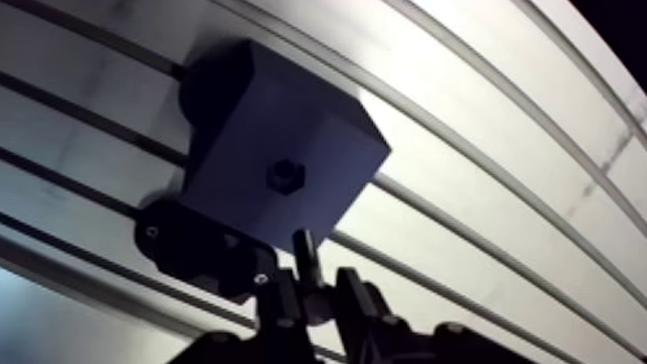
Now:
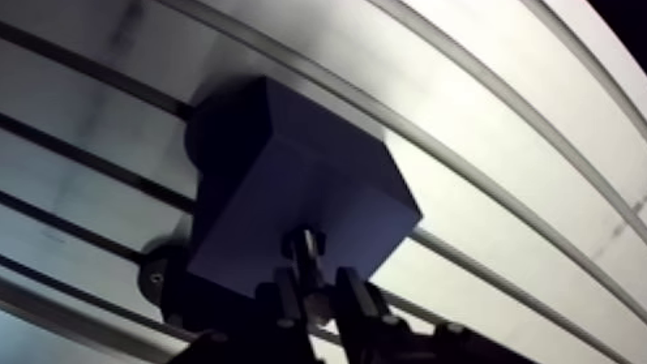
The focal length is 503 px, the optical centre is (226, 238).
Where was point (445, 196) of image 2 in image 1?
[418, 151]
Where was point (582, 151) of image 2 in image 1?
[546, 111]
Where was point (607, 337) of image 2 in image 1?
[587, 301]
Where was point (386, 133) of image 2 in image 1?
[360, 91]
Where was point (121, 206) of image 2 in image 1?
[120, 163]
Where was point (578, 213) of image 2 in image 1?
[547, 171]
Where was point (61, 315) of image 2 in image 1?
[61, 274]
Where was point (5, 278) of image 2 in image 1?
[9, 238]
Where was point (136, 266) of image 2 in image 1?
[132, 222]
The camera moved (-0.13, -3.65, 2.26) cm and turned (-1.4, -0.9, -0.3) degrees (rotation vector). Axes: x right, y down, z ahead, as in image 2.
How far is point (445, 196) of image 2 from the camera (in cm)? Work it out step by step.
In image 1: (418, 151)
Lens distortion: too large to triangulate
Estimated depth ≈ 27.1 cm
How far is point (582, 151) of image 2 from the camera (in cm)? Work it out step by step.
In image 1: (546, 111)
Lens distortion: too large to triangulate
Estimated depth ≈ 24.7 cm
